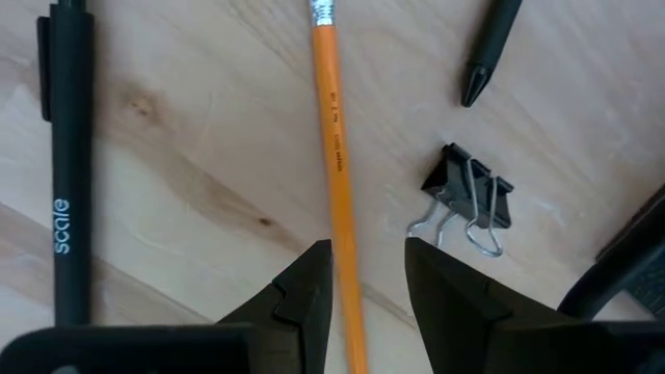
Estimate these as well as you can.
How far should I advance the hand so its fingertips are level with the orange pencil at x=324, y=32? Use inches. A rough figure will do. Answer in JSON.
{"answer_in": 1}
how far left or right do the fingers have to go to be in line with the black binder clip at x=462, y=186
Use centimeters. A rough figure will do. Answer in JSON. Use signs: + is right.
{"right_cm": 4}
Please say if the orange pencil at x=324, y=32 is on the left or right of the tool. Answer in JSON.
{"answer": "left"}
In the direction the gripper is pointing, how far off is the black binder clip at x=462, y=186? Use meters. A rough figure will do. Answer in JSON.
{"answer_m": 0.02}
